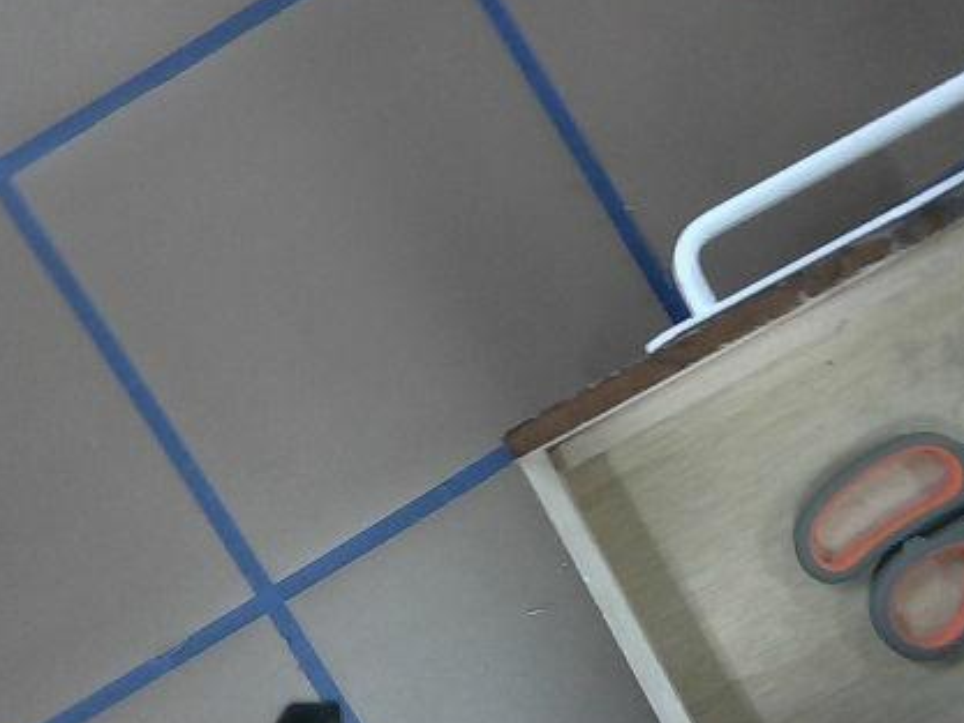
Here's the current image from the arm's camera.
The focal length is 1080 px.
The straight-line distance between the gripper tips and the handle at 900,488 is 26.3 centimeters.
